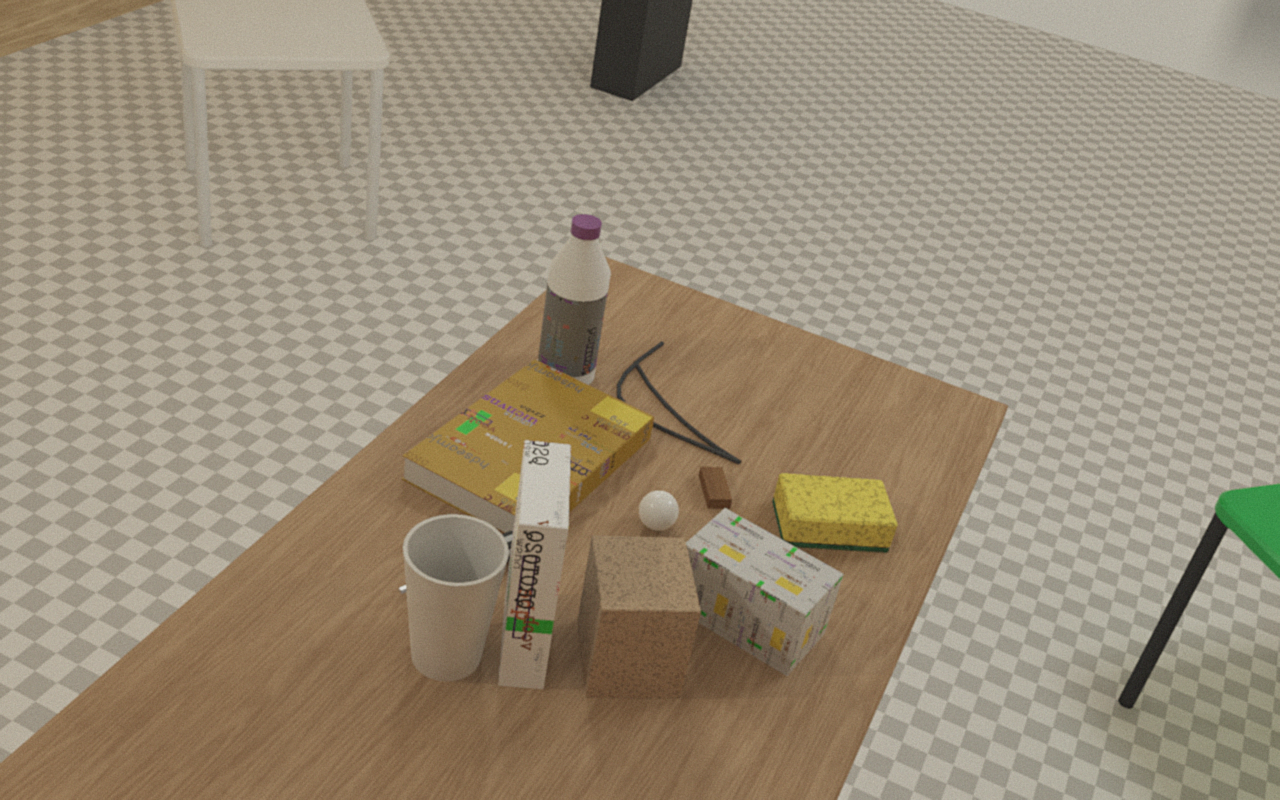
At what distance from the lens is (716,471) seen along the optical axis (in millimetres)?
1303

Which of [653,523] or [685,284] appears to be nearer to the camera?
[653,523]

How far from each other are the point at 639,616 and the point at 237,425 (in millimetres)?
1762

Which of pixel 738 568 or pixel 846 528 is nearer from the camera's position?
pixel 738 568

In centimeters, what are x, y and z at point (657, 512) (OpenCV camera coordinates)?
(1.6, 10.1, 121.5)

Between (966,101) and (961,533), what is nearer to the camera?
(961,533)

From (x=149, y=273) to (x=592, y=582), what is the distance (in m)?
2.22

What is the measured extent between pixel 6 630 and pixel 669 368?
1271 mm

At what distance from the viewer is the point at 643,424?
1.32m

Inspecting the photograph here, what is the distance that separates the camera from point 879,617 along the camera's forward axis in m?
1.19

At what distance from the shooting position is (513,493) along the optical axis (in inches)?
47.52

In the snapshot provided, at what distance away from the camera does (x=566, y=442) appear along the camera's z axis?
127.9cm

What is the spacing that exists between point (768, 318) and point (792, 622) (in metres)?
0.56

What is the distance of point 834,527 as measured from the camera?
1.24 meters

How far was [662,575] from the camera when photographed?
104.6cm

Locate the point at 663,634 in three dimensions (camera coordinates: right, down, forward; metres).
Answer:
(0.018, 0.179, 1.030)

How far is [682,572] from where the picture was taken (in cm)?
105.3
